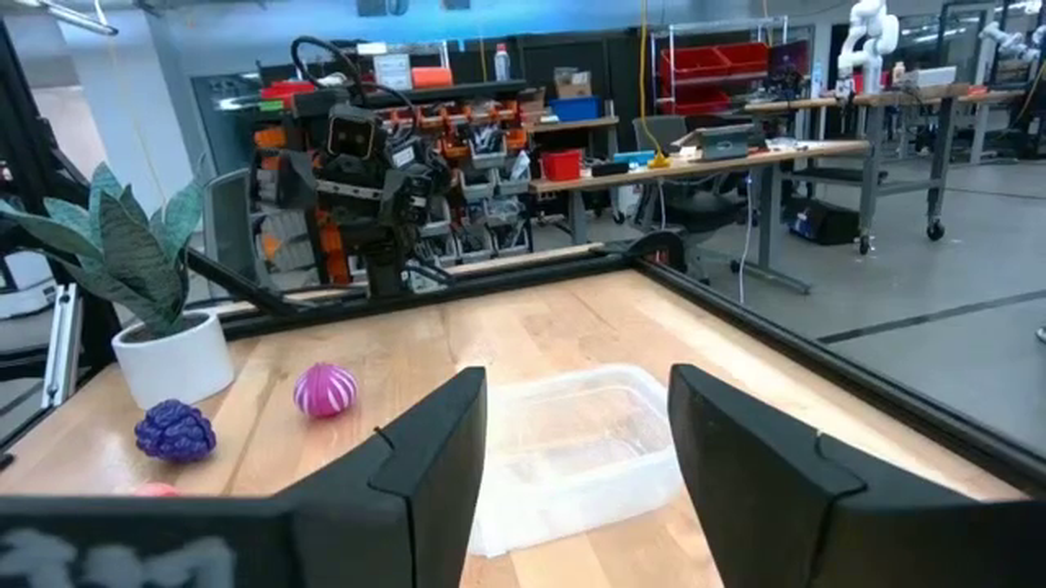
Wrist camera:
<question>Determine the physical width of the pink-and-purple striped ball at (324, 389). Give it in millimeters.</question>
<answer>54 mm</answer>
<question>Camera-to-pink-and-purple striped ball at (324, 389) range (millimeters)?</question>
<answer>475 mm</answer>
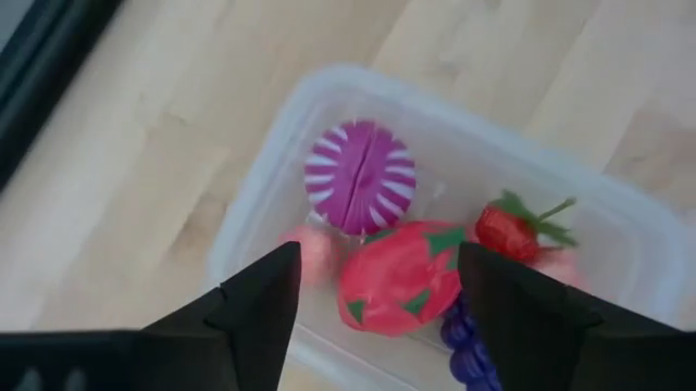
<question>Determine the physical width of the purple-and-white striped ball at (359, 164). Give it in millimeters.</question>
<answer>51 mm</answer>
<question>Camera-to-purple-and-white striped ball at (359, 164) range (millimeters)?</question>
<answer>157 mm</answer>
